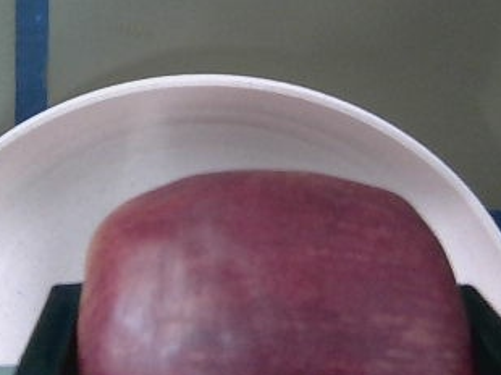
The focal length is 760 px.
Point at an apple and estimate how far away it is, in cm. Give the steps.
Location: (277, 356)
Edge pixels: (78, 348), (469, 348)
Size in pixels = 469 - 78 = 391 px
Actual size ≈ 6.6 cm
Depth = focal length × actual size / size in pixels = 760 × 6.6 / 391 = 12.8 cm
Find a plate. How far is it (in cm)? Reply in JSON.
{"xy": [10, 223], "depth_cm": 23.3}
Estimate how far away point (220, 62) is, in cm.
23.0
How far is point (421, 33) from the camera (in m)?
0.227
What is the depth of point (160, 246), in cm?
13.5
